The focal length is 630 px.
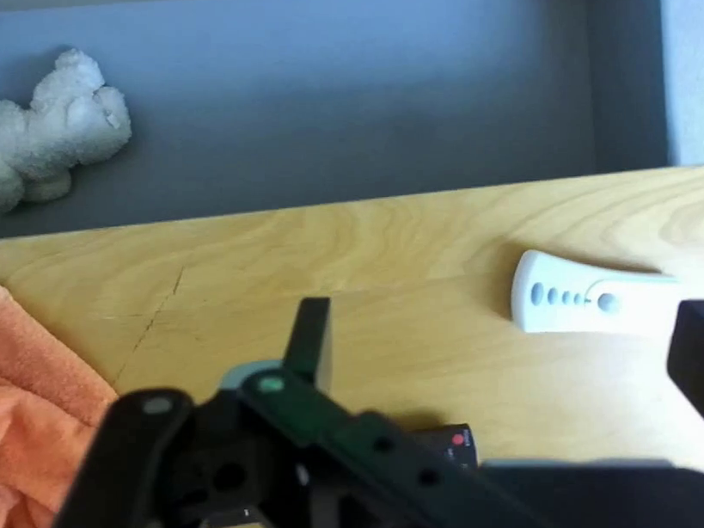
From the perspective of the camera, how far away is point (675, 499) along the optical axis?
87 millimetres

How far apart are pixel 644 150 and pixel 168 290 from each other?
465 millimetres

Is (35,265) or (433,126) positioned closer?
(35,265)

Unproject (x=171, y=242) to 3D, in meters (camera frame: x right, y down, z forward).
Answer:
(-0.135, -0.016, 0.478)

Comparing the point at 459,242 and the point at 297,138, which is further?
the point at 297,138

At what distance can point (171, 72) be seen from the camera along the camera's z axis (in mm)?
730

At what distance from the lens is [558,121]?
0.75 metres

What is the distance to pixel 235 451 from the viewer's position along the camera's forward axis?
0.375 ft

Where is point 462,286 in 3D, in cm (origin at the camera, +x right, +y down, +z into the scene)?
(8.6, 1.8, 48.8)

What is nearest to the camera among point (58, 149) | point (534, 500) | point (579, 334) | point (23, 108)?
point (534, 500)

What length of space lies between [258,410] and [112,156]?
0.69m

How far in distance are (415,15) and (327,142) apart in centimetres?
18.0

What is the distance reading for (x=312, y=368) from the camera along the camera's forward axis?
0.414 feet

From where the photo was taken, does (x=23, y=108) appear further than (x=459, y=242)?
Yes

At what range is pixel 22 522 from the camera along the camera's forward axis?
0.47 meters

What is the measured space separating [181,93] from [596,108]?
482 millimetres

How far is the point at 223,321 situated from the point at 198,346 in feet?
0.09

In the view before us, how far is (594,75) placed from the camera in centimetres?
72.2

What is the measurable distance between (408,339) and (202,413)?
384 mm

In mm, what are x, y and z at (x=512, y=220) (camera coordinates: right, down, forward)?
(125, -34, 486)

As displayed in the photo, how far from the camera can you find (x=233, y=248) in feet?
1.57

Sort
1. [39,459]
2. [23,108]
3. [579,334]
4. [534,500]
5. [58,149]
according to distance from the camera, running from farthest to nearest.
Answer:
[23,108] → [58,149] → [579,334] → [39,459] → [534,500]

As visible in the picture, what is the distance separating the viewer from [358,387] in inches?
19.46
